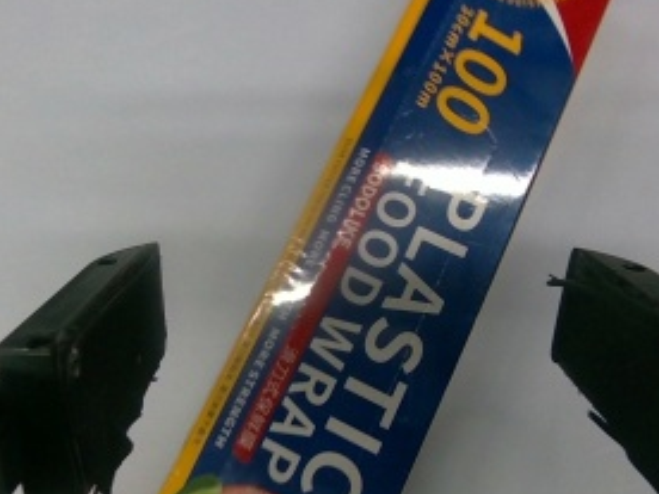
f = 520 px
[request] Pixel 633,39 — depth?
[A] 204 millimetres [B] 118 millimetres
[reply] A
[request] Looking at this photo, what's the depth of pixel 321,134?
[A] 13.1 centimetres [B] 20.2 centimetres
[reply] B
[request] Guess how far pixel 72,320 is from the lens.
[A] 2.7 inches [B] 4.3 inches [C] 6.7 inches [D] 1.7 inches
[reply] A
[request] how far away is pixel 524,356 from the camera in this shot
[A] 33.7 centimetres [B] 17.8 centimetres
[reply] B
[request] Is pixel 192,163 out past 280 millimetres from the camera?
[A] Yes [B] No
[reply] B
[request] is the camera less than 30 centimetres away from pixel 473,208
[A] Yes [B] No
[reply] A
